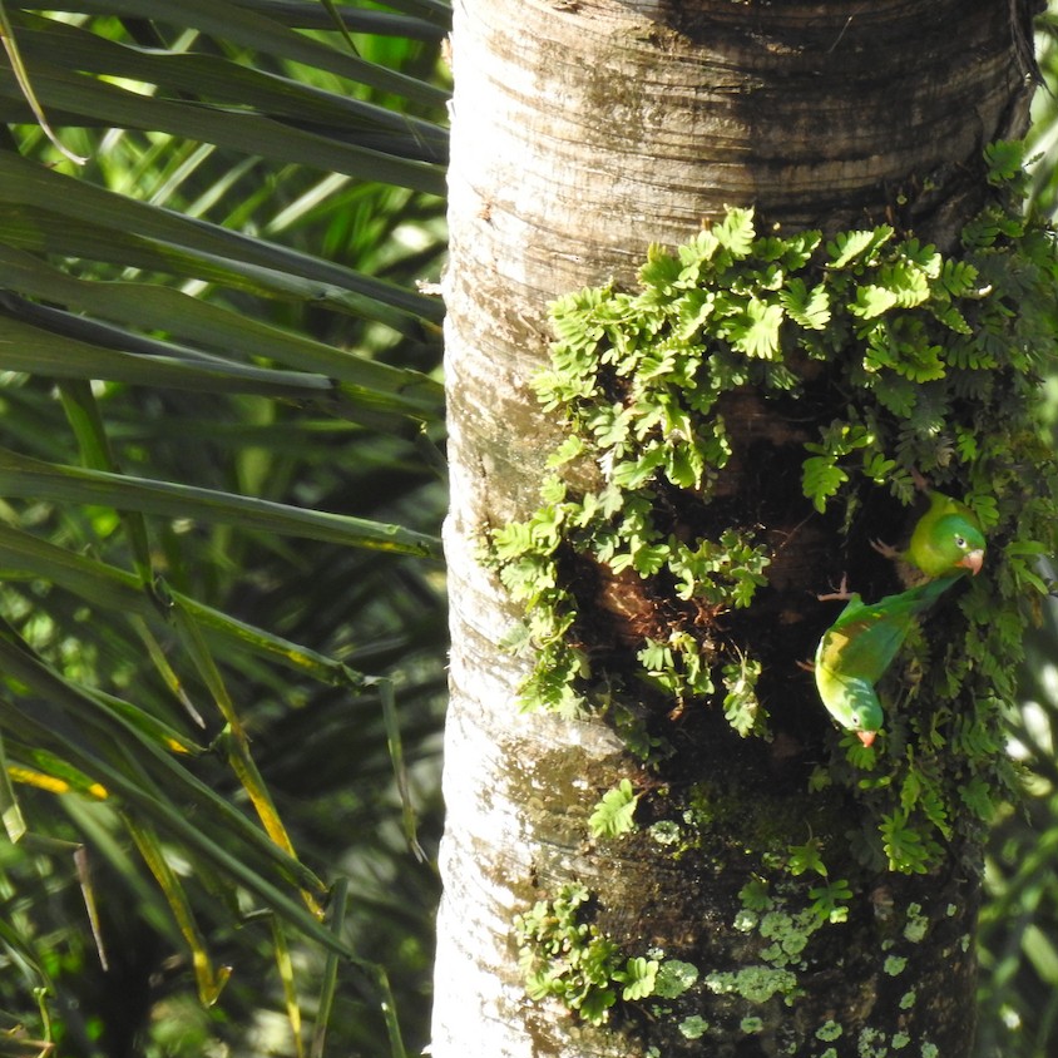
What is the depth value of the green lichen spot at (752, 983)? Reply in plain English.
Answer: From the viewpoint of this photo, the green lichen spot at (752, 983) is 5.9 feet away.
